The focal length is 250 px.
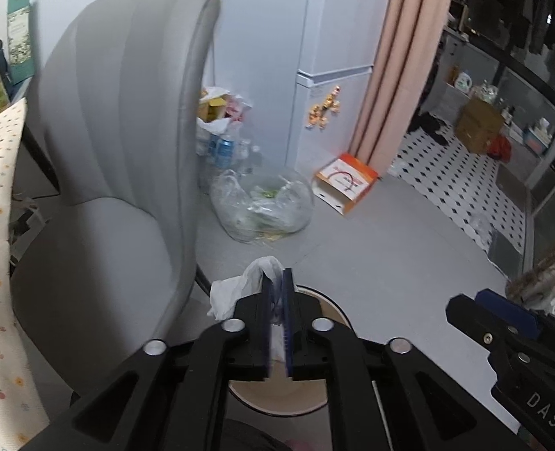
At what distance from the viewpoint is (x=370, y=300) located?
890 millimetres

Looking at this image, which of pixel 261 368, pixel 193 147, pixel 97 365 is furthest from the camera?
pixel 97 365

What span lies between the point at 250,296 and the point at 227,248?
879 mm

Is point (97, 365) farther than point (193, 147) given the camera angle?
Yes

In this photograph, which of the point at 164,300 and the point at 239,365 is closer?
the point at 239,365

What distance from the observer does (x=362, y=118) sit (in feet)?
3.53

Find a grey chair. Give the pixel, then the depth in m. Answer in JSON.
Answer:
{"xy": [119, 164], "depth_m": 0.441}

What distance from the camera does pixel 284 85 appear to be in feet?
2.46

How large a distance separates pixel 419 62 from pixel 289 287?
3.439ft

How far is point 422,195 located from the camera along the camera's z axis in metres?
1.27

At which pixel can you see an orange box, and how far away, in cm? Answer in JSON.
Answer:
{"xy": [345, 184], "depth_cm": 108.8}

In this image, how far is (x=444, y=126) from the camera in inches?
75.65

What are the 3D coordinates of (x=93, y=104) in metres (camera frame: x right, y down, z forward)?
(-0.361, -0.233, 0.354)

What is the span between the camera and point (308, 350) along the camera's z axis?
73 millimetres

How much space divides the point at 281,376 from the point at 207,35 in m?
0.68

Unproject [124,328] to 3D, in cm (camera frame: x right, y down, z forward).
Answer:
(-26.1, 18.2, 35.0)

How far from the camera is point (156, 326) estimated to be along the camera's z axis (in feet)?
1.20

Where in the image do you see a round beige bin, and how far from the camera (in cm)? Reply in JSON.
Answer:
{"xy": [332, 307], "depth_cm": 44.1}

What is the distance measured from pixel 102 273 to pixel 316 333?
1.570 ft

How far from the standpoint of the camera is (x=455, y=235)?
44.31 inches

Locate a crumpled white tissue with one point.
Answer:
(235, 288)

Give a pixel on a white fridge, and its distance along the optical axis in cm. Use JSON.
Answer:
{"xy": [327, 51], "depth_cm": 62.8}
